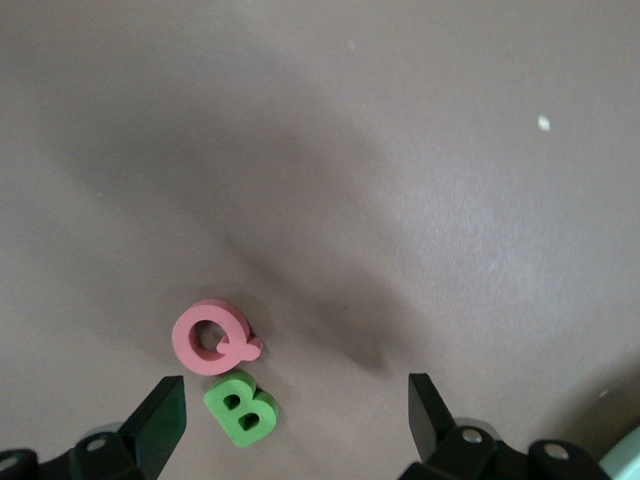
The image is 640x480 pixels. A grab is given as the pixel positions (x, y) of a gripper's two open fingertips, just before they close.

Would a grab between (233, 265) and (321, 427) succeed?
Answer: No

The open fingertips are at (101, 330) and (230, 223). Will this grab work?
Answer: No

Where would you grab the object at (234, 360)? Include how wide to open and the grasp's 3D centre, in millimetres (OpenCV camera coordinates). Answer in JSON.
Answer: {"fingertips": [[181, 392], [289, 340]], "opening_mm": 56, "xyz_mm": [-39, 56, 173]}

